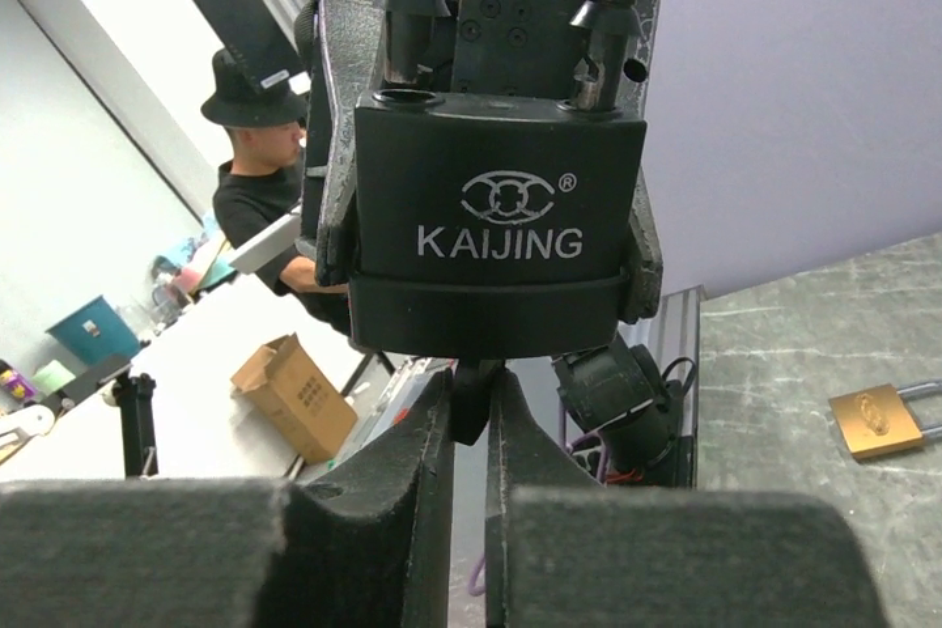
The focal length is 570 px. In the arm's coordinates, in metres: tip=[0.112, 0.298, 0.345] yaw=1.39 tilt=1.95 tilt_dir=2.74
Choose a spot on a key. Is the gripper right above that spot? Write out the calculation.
Key: at (471, 390)
Going straight down, the gripper lands at: (476, 382)
Gap right in the picture ≈ 0.003 m
Gap up in the picture ≈ -0.015 m
Picture right, in the arm's axes = (cos(yaw), sin(yaw)) = (cos(1.39), sin(1.39)) = (0.180, 0.984)
Picture up, in the arm's axes = (-sin(yaw), cos(yaw)) = (-0.984, 0.180)
Move = gap right × picture right + gap up × picture up = 0.003 × (0.180, 0.984) + (-0.015) × (-0.984, 0.180) = (0.015, 0.000) m
Target = tip + move = (0.112, 0.298) + (0.015, 0.000) = (0.127, 0.298) m
Distance to move = √(0.015² + 0.000²) = 0.015 m
Lined up (within 0.02 m)? 0.015 < 0.02, so yes
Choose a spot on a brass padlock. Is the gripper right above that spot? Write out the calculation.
Brass padlock: at (895, 419)
Going straight down, the gripper lands at: (476, 382)
Gap right in the picture ≈ 0.192 m
Gap up in the picture ≈ 0.242 m (measured parallel to the ground, though from here the point appears below the landing spot)
Picture right, in the arm's axes = (cos(yaw), sin(yaw)) = (cos(1.39), sin(1.39)) = (0.180, 0.984)
Picture up, in the arm's axes = (-sin(yaw), cos(yaw)) = (-0.984, 0.180)
Move = gap right × picture right + gap up × picture up = 0.192 × (0.180, 0.984) + 0.242 × (-0.984, 0.180) = (-0.204, 0.232) m
Target = tip + move = (0.112, 0.298) + (-0.204, 0.232) = (-0.092, 0.530) m
Distance to move = √((-0.204)² + 0.232²) = 0.309 m
Lined up (within 0.02 m)? 0.309 ≥ 0.02, so no
